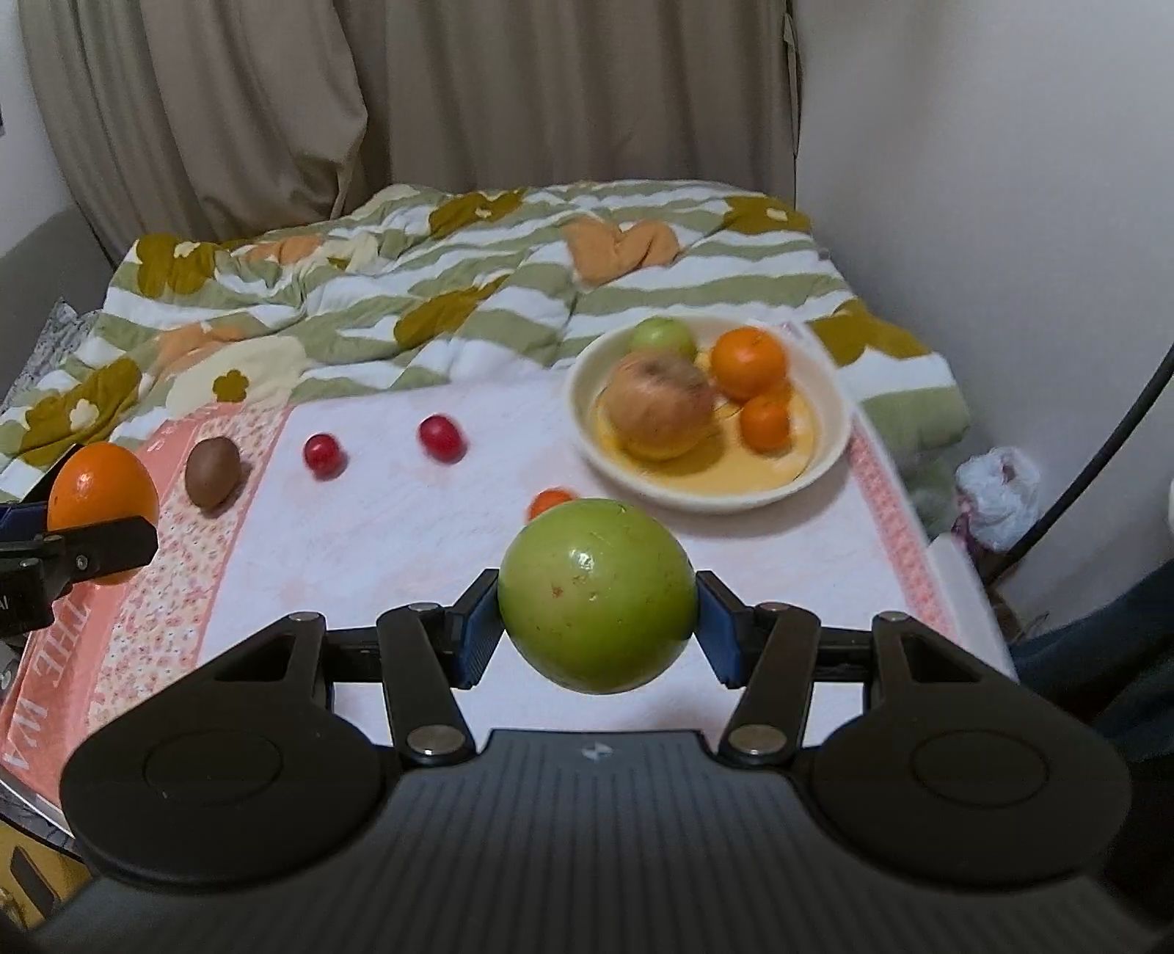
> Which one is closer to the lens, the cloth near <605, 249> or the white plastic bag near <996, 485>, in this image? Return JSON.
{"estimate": "white plastic bag"}
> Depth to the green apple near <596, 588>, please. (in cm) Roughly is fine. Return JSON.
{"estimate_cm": 11}
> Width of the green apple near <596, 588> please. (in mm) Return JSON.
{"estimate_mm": 45}
